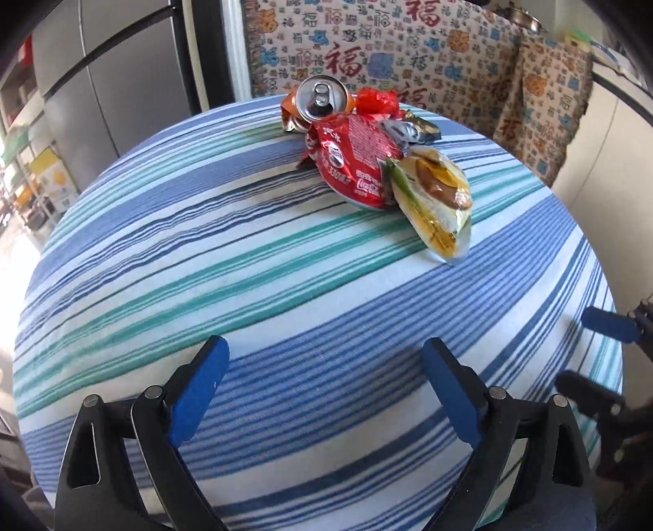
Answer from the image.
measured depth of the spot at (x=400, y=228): 16 cm.
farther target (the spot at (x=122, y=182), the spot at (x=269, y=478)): The spot at (x=122, y=182).
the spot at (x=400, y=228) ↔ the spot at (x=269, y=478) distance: 16 cm.
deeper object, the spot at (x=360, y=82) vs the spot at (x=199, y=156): The spot at (x=360, y=82).
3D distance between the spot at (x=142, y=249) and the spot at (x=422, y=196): 20 cm.
